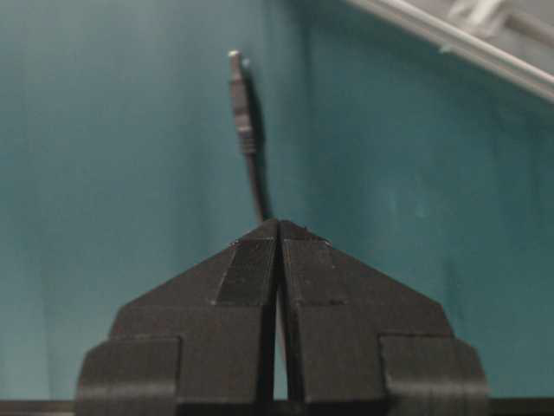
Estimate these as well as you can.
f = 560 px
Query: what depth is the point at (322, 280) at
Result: 9.8 cm.
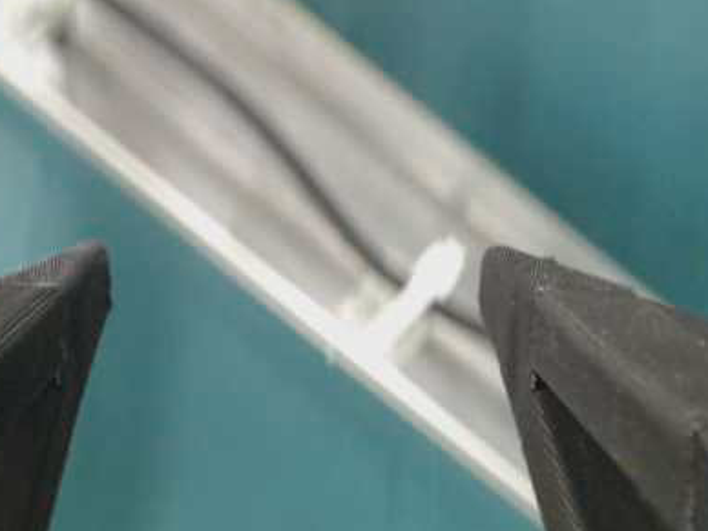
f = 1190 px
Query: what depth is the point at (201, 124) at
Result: 30.2 cm.
